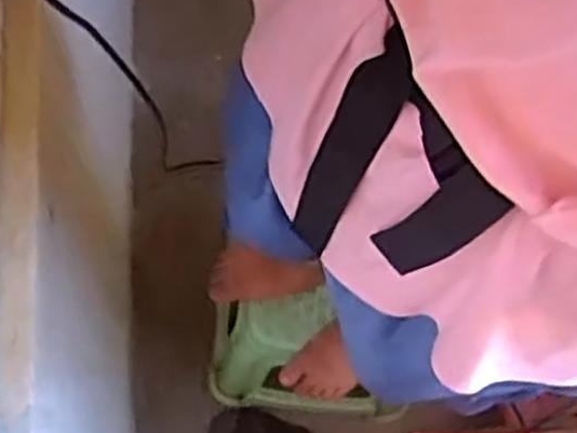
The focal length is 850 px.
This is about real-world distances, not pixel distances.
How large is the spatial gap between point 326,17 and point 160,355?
139.7cm

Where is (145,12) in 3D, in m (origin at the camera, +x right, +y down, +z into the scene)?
(-0.283, -0.401, 1.701)

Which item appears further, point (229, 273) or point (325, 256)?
point (229, 273)

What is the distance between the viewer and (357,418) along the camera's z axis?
173.2cm

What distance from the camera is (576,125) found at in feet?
1.216

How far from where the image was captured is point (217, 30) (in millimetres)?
1753

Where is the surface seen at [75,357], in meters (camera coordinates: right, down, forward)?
(-0.325, 0.215, 1.273)

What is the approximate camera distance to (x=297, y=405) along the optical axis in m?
1.688

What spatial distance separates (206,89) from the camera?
1.713 m

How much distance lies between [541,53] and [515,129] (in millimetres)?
43

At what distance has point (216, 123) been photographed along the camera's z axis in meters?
1.698

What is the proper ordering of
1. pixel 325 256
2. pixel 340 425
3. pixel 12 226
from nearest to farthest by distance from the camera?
1. pixel 325 256
2. pixel 12 226
3. pixel 340 425

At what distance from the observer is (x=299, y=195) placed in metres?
0.593

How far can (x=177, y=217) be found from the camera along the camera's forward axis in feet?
5.720

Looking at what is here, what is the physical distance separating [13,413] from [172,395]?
929 millimetres

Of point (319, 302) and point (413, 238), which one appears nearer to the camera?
point (413, 238)

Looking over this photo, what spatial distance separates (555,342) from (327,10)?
247 mm

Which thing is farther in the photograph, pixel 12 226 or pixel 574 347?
pixel 12 226

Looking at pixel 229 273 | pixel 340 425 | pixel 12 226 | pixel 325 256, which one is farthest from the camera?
pixel 340 425

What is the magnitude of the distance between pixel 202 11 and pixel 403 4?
138.3 cm

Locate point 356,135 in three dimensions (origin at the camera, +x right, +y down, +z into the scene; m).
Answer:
(0.038, -0.046, 0.496)

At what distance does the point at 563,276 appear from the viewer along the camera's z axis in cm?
47.3

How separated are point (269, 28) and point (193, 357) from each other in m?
1.301
